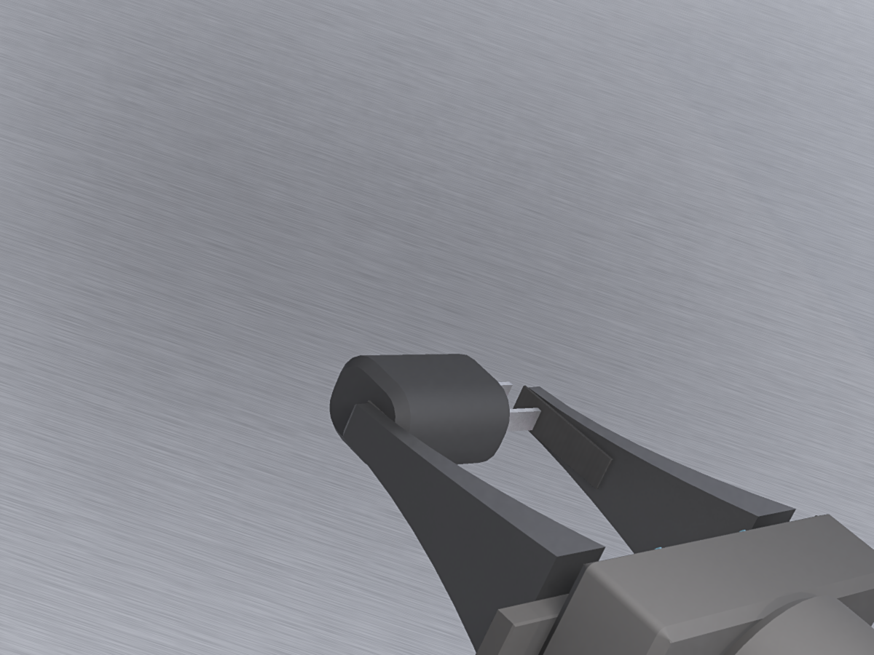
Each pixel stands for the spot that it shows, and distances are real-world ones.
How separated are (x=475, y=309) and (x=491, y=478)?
16.5 cm

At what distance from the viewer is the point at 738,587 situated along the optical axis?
43.3cm

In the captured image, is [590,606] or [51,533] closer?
[590,606]

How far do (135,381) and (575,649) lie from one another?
26.96 inches

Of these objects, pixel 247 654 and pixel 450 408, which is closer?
pixel 450 408

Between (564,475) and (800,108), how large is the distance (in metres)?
0.610

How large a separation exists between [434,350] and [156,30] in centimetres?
37.4

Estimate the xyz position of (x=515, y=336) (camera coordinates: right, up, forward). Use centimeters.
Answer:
(4.9, -0.6, 122.1)

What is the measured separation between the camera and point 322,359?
1142mm

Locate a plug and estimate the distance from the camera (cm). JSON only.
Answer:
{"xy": [432, 402], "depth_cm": 48.7}

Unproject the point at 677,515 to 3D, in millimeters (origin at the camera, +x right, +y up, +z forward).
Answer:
(62, -48, 498)

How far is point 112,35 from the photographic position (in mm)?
1377

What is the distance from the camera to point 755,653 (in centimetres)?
42.2

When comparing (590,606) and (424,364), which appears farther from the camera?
(424,364)

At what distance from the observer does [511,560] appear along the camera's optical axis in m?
0.437

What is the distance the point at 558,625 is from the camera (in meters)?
0.423

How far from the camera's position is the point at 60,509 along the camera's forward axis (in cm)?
97.6

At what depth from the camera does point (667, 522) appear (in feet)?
1.641
